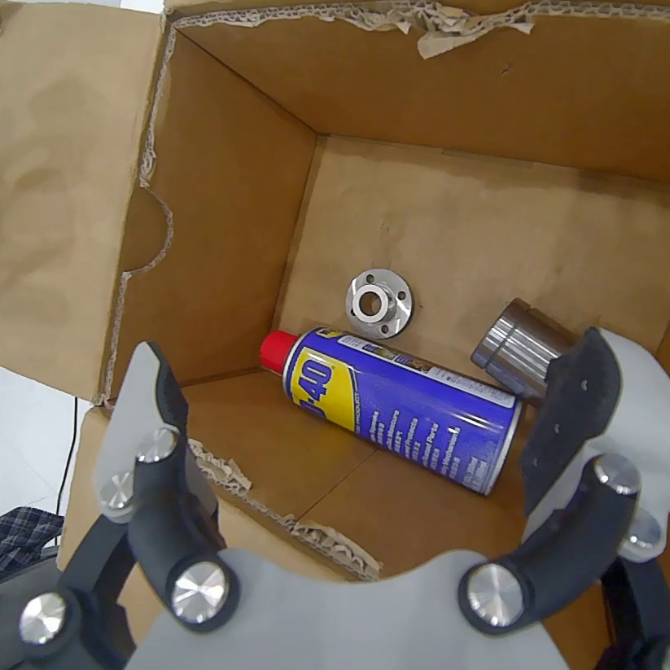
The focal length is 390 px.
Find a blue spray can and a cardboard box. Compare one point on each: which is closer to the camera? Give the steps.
Blue spray can: pixel (439, 419), depth ≈ 23.7 cm
Cardboard box: pixel (663, 168), depth ≈ 20.6 cm
Depths: 20.6 < 23.7
Answer: cardboard box
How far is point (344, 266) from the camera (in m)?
0.326
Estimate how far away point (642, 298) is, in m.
0.239
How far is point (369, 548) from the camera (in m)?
0.182
